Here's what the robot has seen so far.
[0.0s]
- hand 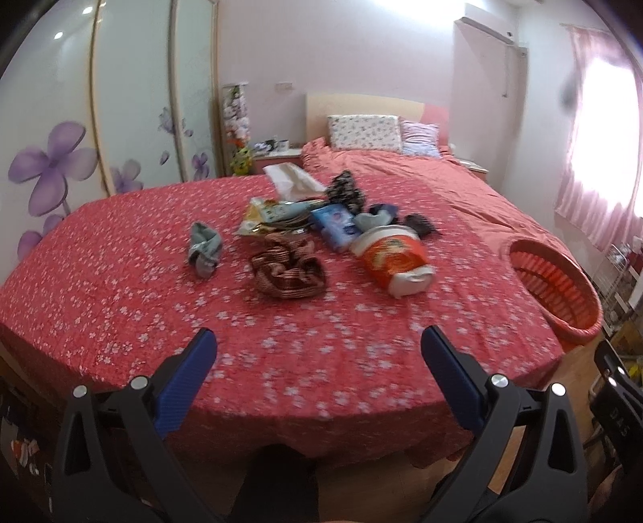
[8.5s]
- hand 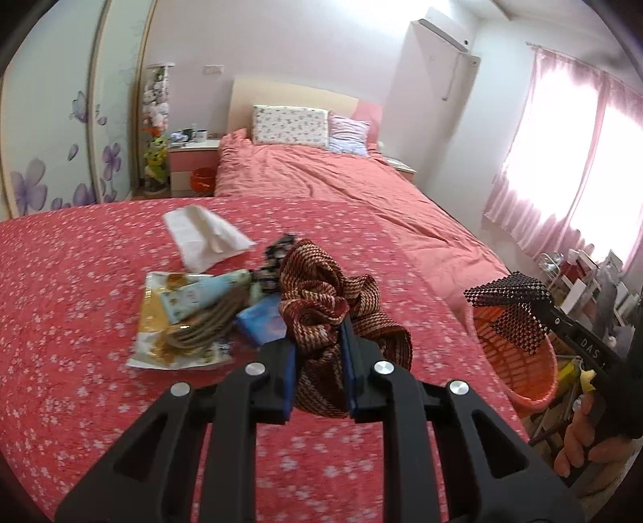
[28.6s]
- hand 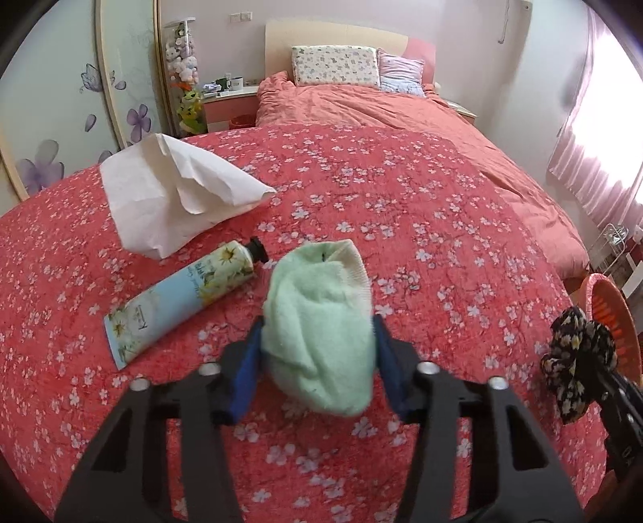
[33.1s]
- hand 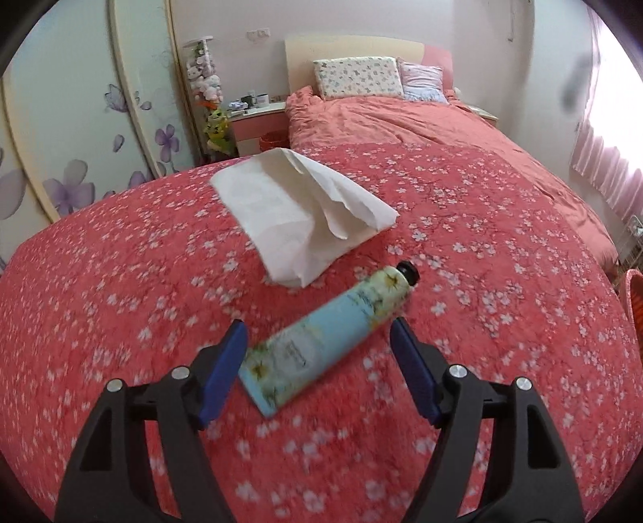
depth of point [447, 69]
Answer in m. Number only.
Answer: 1.474
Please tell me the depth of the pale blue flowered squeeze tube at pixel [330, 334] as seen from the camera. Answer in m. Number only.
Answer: 0.117
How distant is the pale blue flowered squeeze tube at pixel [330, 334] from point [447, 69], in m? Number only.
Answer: 2.481
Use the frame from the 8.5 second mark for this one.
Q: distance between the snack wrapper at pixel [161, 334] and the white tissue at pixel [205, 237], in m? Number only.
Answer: 0.127
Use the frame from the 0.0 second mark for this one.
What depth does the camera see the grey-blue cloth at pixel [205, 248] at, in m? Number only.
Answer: 0.295
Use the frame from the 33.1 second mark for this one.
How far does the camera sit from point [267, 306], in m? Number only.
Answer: 0.149
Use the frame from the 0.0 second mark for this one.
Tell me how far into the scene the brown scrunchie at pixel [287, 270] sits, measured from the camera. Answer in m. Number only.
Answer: 0.265
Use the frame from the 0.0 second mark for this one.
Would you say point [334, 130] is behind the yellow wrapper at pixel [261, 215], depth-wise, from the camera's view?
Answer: Yes
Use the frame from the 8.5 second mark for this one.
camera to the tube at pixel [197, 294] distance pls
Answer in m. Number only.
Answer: 0.237
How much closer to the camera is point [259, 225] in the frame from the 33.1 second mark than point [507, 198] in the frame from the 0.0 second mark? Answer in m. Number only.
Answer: 2.313
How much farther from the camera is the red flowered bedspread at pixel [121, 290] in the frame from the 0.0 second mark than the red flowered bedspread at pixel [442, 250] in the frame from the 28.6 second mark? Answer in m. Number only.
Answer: 0.083
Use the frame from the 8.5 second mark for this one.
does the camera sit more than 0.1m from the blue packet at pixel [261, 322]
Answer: Yes
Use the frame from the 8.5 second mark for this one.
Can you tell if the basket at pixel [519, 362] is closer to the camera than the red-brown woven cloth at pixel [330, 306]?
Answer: No
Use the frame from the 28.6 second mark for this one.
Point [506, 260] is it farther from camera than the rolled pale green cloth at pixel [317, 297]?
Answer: Yes
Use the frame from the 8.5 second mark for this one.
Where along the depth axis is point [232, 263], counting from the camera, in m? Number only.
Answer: 0.317
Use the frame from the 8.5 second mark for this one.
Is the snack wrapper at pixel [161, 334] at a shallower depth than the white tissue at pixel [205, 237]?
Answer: Yes
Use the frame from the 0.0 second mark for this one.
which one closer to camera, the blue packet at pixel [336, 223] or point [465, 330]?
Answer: point [465, 330]
